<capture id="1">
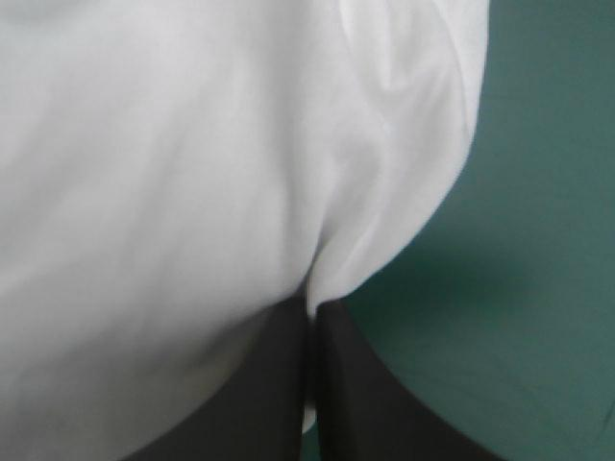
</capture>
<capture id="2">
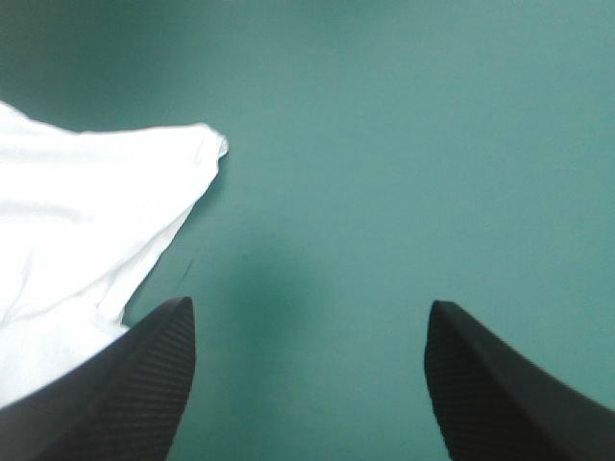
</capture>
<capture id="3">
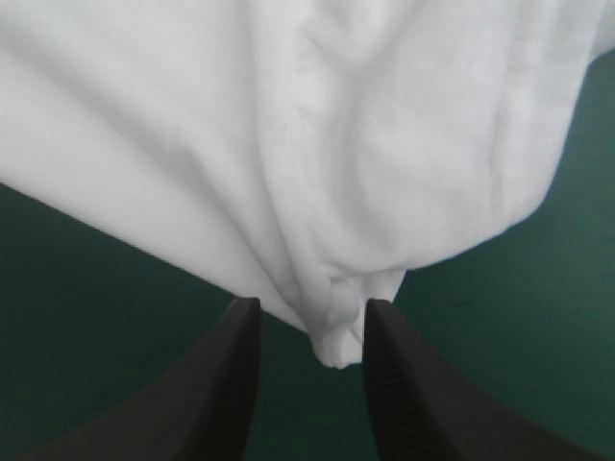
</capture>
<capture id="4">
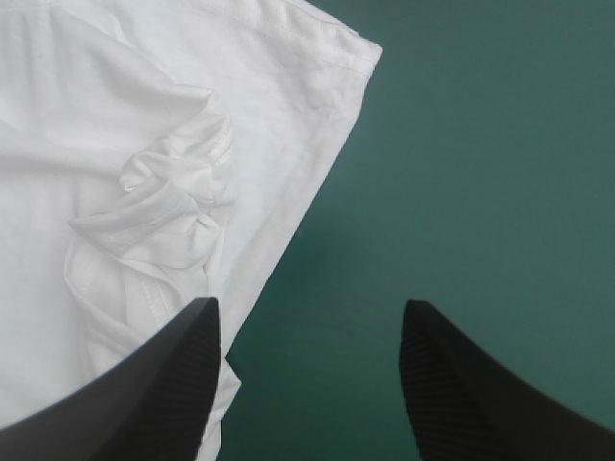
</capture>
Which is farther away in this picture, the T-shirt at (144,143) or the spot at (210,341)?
the T-shirt at (144,143)

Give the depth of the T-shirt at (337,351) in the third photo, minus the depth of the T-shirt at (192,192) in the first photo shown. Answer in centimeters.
7.4 cm

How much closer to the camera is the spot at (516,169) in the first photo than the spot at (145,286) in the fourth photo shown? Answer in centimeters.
10.9 cm

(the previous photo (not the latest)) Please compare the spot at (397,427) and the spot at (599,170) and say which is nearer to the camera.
the spot at (397,427)

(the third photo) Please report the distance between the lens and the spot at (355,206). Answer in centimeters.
16.3 cm

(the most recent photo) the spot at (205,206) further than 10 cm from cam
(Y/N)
Y

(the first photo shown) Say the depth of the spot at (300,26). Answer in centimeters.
10.2 cm

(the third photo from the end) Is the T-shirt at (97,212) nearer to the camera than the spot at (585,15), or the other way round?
the T-shirt at (97,212)

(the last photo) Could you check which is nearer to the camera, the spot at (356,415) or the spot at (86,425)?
the spot at (86,425)

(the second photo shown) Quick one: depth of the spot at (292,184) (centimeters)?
34.1 cm

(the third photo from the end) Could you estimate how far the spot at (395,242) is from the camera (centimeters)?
34.3 cm

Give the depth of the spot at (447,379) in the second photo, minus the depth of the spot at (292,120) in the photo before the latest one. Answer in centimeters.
-5.6 cm

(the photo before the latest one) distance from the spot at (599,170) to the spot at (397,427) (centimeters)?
10.7 cm

